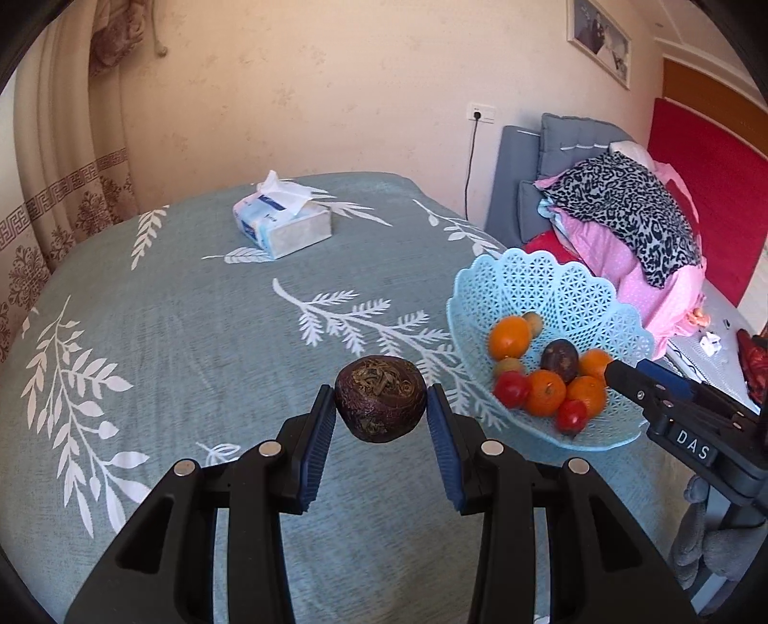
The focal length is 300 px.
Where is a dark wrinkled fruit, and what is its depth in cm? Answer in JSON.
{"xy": [379, 393], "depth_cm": 10.9}
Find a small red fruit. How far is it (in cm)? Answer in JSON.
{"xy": [513, 386], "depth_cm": 19.0}
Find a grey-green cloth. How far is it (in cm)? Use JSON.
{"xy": [180, 345], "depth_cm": 23.8}
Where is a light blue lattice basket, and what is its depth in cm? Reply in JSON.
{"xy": [580, 308], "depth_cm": 26.7}
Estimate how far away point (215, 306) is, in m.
0.28
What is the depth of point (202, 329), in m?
0.25
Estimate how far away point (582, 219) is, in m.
1.06
